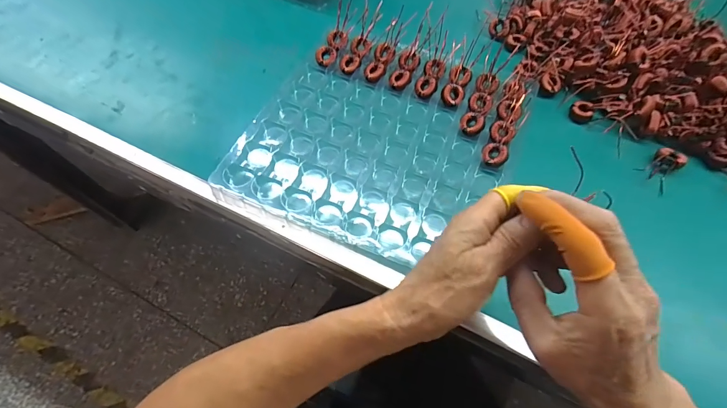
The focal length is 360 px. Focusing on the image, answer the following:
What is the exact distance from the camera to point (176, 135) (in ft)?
1.36

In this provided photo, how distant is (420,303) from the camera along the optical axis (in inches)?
9.10

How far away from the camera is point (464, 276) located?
223mm

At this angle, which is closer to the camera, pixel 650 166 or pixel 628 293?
pixel 628 293

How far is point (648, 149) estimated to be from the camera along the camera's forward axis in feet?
1.28

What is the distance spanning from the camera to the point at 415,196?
373 mm

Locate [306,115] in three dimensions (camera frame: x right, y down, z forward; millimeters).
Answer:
(-67, -103, 417)

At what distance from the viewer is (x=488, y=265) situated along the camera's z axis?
224mm

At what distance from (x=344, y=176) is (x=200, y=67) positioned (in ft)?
0.88

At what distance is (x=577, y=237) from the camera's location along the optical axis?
0.19 metres

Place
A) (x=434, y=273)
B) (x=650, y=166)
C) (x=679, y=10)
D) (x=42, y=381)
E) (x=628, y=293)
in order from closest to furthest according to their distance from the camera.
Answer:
(x=628, y=293) < (x=434, y=273) < (x=650, y=166) < (x=679, y=10) < (x=42, y=381)

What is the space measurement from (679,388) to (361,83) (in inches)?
15.67

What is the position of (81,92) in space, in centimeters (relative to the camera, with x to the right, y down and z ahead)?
(-35.7, -14.1, 45.0)

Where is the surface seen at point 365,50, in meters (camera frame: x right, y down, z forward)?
(0.003, -0.197, 0.455)

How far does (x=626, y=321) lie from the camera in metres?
0.18

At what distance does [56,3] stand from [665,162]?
0.85 m

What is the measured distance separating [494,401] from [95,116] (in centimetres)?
60.5

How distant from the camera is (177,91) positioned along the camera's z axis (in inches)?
17.62

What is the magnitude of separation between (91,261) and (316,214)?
1089 millimetres

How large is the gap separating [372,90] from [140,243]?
3.277 feet

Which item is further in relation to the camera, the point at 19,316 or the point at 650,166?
the point at 19,316

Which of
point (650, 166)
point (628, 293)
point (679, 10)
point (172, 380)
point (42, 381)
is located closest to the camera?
point (628, 293)

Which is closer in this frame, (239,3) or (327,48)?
(327,48)
